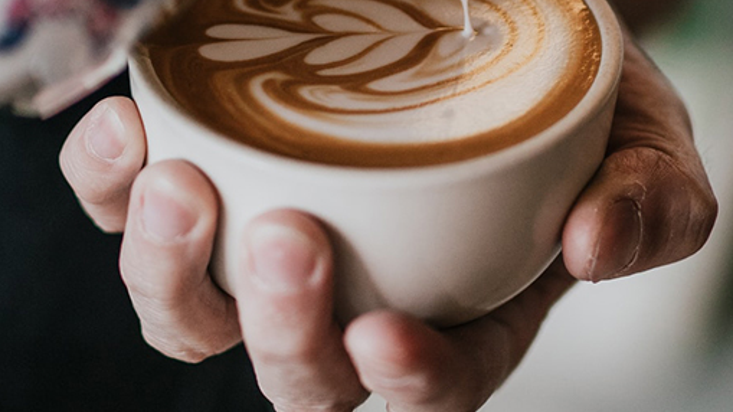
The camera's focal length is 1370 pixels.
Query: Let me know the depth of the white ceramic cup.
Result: 0.262 m
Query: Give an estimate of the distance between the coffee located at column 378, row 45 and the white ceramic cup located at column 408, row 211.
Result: 0.062 m
